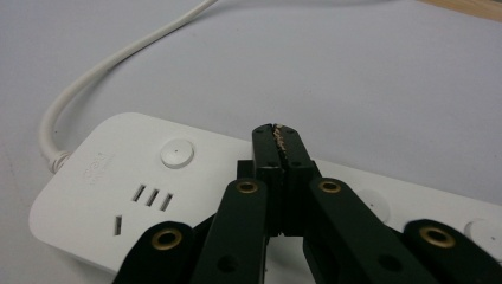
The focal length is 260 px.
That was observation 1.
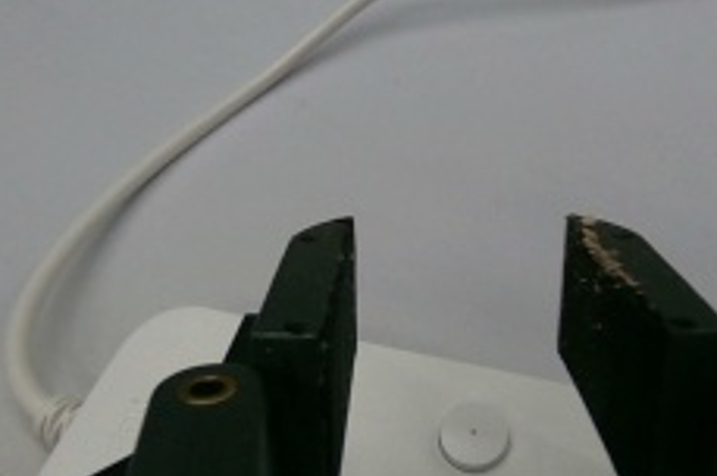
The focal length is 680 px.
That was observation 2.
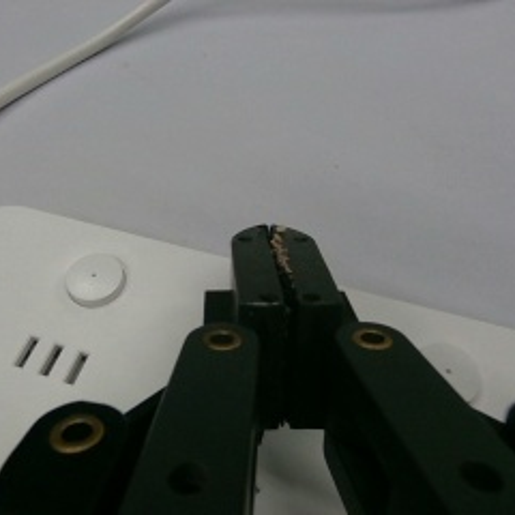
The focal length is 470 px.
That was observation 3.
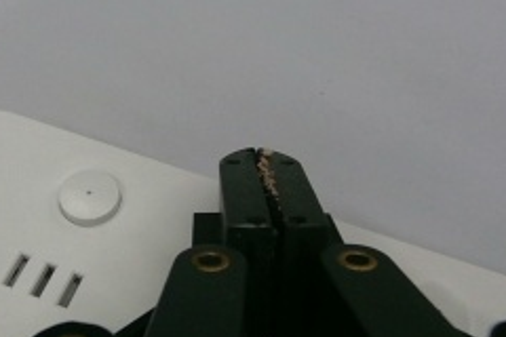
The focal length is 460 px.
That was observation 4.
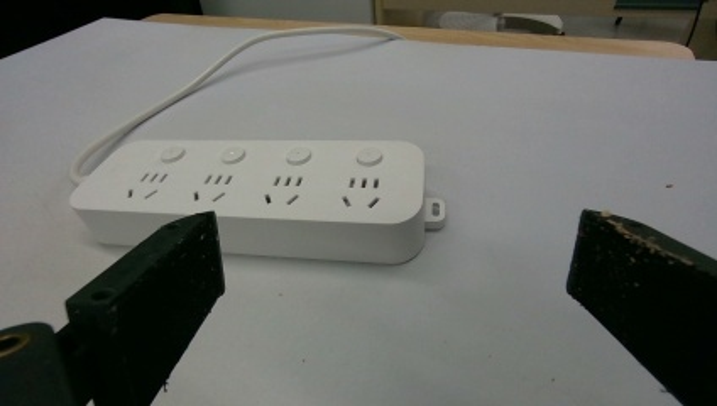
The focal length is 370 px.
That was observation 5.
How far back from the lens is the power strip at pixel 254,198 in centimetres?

Roughly 19.5 cm.

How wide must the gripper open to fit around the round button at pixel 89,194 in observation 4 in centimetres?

Just about 1.5 cm.

